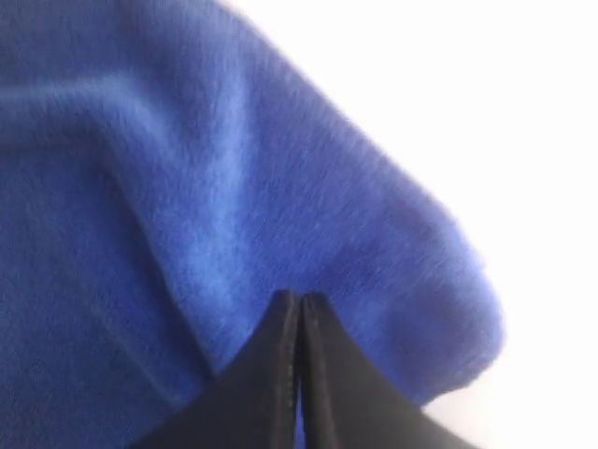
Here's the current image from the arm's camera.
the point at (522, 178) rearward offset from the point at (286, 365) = 2.7 inches.
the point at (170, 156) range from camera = 5.8 inches.
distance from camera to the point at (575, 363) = 6.4 inches.
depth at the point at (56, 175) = 6.1 inches.
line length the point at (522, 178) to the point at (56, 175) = 6.1 inches.
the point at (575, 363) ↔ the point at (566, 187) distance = 2.4 inches.
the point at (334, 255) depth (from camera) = 6.1 inches.
